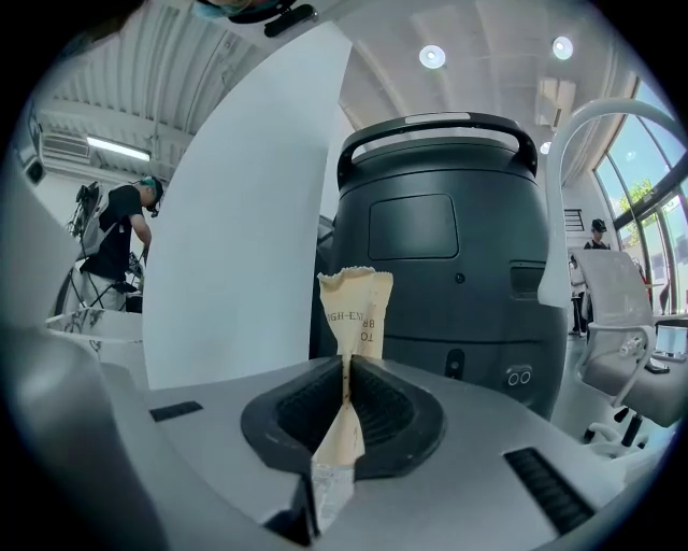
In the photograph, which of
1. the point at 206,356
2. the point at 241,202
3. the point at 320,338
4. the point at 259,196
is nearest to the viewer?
the point at 206,356

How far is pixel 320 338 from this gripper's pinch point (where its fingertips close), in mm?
225

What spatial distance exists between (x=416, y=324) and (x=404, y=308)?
1.26 inches

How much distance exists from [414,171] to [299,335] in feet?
1.248

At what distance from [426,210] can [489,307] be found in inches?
7.53

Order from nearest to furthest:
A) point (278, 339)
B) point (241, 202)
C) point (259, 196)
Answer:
point (241, 202), point (259, 196), point (278, 339)

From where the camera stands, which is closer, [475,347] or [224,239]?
[224,239]

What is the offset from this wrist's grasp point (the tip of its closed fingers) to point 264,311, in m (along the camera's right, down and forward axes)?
(-0.111, -0.004, 0.109)

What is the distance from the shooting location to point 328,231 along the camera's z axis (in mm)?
706

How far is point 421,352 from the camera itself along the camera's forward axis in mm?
231

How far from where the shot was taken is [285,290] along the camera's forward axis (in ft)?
0.803

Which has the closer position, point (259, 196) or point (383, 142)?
point (259, 196)

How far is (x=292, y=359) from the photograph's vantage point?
0.816 feet

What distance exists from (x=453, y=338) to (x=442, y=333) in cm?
1.9

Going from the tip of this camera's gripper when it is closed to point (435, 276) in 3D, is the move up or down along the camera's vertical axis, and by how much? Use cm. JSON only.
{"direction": "up", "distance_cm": 5.5}

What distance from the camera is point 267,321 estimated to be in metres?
0.218

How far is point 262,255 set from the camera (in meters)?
0.215

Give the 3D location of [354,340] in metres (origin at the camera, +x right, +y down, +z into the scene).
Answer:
(0.005, 0.046, 0.112)

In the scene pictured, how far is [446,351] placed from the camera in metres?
0.215

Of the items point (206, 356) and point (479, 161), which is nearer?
point (206, 356)

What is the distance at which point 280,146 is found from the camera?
8.90 inches

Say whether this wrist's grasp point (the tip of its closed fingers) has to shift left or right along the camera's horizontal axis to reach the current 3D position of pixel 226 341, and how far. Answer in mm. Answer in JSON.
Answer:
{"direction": "left", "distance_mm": 145}

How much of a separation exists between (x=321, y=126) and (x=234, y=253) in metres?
0.365

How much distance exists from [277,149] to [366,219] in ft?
0.681

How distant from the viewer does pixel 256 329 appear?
20.3 cm

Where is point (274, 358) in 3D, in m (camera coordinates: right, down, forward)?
(-0.111, 0.126, 0.222)

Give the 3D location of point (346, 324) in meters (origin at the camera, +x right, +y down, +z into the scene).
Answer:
(-0.001, 0.035, 0.118)
